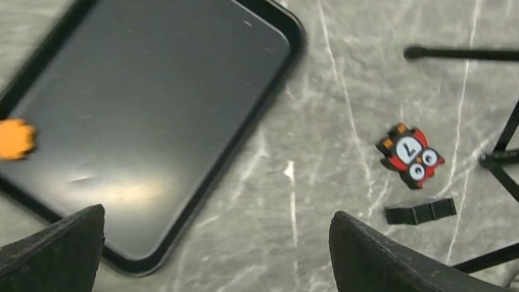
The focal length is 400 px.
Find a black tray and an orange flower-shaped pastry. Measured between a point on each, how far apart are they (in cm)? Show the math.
Black tray: at (86, 151), depth ≈ 43.7 cm
Orange flower-shaped pastry: at (9, 137), depth ≈ 41.5 cm
Offset across the image ≈ 7.4 cm
Depth offset = 43.7 - 41.5 = 2.2 cm
Total distance = √(offset across the image² + depth offset²) = √(7.4² + 2.2²) = 7.7 cm
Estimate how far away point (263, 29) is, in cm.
47.2
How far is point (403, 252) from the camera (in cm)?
10.1
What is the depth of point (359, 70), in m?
0.480
